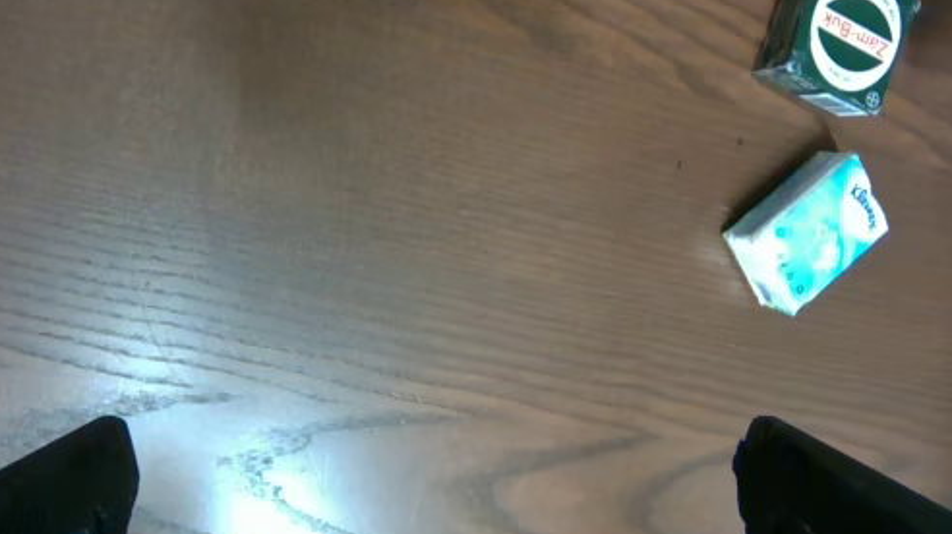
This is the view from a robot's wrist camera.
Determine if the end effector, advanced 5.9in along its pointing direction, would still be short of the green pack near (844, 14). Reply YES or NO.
YES
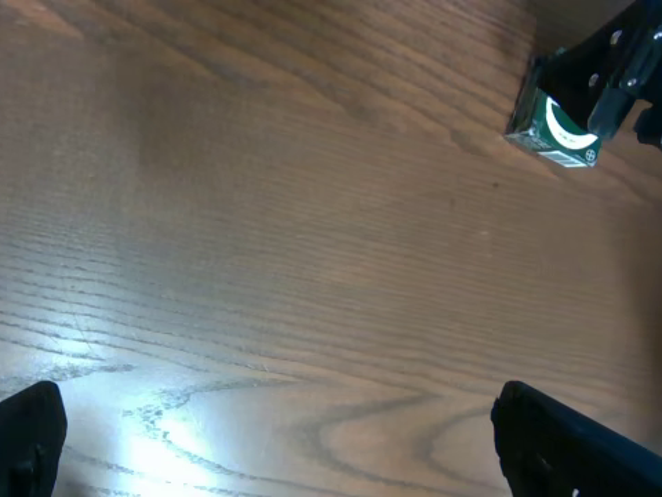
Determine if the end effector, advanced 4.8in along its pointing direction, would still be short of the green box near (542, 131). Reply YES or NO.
YES
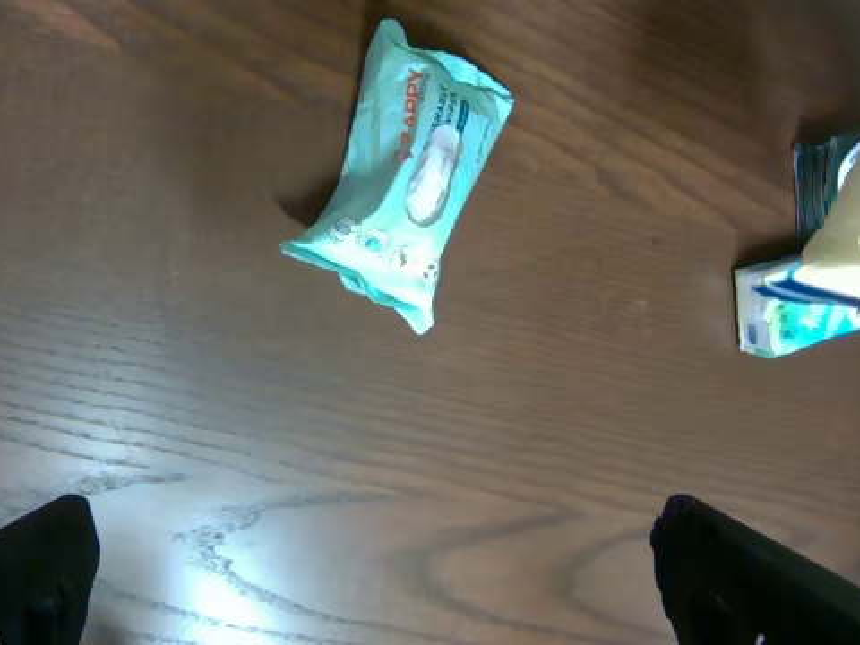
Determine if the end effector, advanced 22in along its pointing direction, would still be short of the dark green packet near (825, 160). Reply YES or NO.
NO
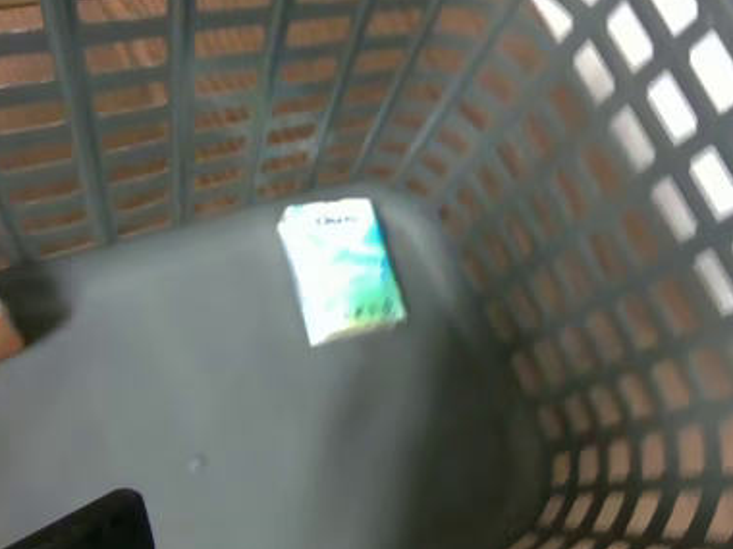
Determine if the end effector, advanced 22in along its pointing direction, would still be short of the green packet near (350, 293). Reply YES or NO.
NO
